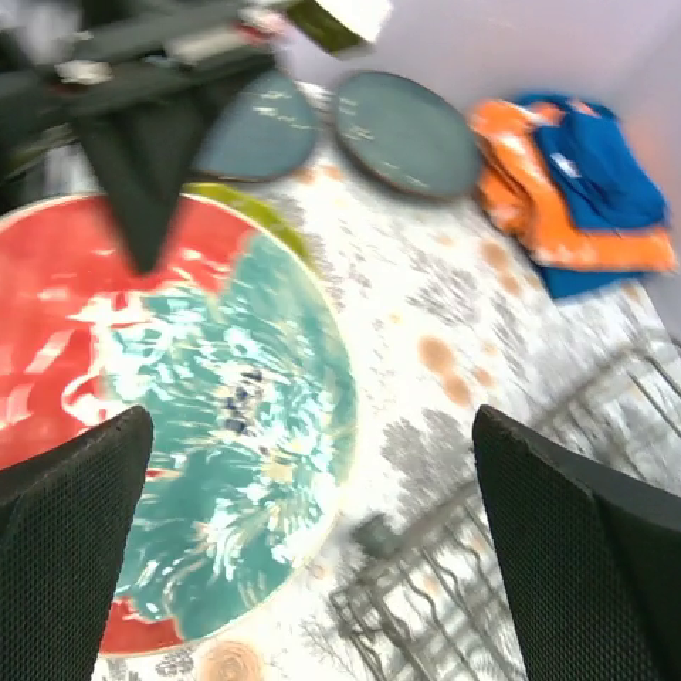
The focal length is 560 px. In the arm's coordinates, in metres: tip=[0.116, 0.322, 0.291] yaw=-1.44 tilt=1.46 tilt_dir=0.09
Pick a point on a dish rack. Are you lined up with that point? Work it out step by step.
Dish rack: at (423, 613)
Going straight down, the gripper lands at: (209, 549)
Offset right in the image ~ 0.181 m
Offset up in the image ~ -0.006 m
Image right, in the arm's axes = (cos(yaw), sin(yaw)) = (cos(-1.44), sin(-1.44)) = (0.130, -0.991)
Image up, in the arm's axes = (-sin(yaw), cos(yaw)) = (0.991, 0.130)
Move = offset right * image right + offset up * image up = 0.181 * (0.130, -0.991) + (-0.006) * (0.991, 0.130) = (0.018, -0.180) m
New position = tip + move = (0.116, 0.322) + (0.018, -0.180) = (0.134, 0.142) m
Length of the move = sqrt(0.018**2 + (-0.180)**2) = 0.181 m
Lined up (within 0.02 m)? 0.181 >= 0.02, so no
